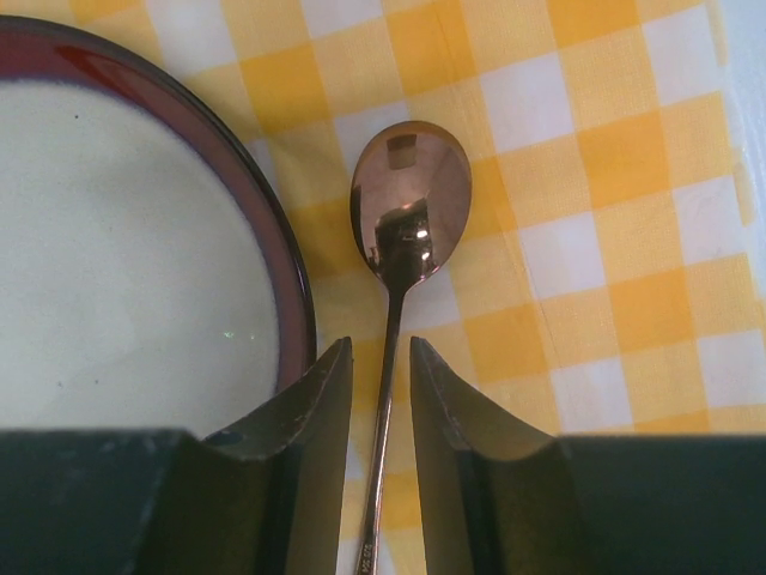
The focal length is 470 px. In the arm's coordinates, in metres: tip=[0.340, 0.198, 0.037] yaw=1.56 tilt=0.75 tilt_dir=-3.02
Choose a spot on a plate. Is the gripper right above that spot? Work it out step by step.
Plate: pixel (156, 298)
Where the gripper would land: (385, 338)
Offset right in the picture ≈ -0.082 m
Offset up in the picture ≈ 0.014 m
Picture right, in the arm's axes = (cos(yaw), sin(yaw)) = (cos(1.56), sin(1.56)) = (0.011, 1.000)
Picture up, in the arm's axes = (-sin(yaw), cos(yaw)) = (-1.000, 0.011)
Move = offset right × picture right + offset up × picture up = -0.082 × (0.011, 1.000) + 0.014 × (-1.000, 0.011) = (-0.015, -0.082) m
New position = tip + move = (0.340, 0.198) + (-0.015, -0.082) = (0.325, 0.116) m
Length of the move = √((-0.015)² + (-0.082)²) = 0.083 m
Lined up (within 0.02 m)? 0.083 ≥ 0.02, so no
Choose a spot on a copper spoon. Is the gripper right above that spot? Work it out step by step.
Copper spoon: pixel (411, 186)
Where the gripper would land: (385, 338)
Offset right in the picture ≈ 0.009 m
Offset up in the picture ≈ 0.051 m
Picture right, in the arm's axes = (cos(yaw), sin(yaw)) = (cos(1.56), sin(1.56)) = (0.011, 1.000)
Picture up, in the arm's axes = (-sin(yaw), cos(yaw)) = (-1.000, 0.011)
Move = offset right × picture right + offset up × picture up = 0.009 × (0.011, 1.000) + 0.051 × (-1.000, 0.011) = (-0.051, 0.010) m
New position = tip + move = (0.340, 0.198) + (-0.051, 0.010) = (0.289, 0.208) m
Length of the move = √((-0.051)² + 0.010²) = 0.052 m
Lined up (within 0.02 m)? 0.052 ≥ 0.02, so no
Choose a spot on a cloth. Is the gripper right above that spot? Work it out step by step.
Cloth: pixel (594, 302)
Where the gripper would land: (385, 338)
Offset right in the picture ≈ 0.071 m
Offset up in the picture ≈ 0.013 m
Picture right, in the arm's axes = (cos(yaw), sin(yaw)) = (cos(1.56), sin(1.56)) = (0.011, 1.000)
Picture up, in the arm's axes = (-sin(yaw), cos(yaw)) = (-1.000, 0.011)
Move = offset right × picture right + offset up × picture up = 0.071 × (0.011, 1.000) + 0.013 × (-1.000, 0.011) = (-0.012, 0.071) m
New position = tip + move = (0.340, 0.198) + (-0.012, 0.071) = (0.328, 0.269) m
Length of the move = √((-0.012)² + 0.071²) = 0.072 m
Lined up (within 0.02 m)? 0.072 ≥ 0.02, so no
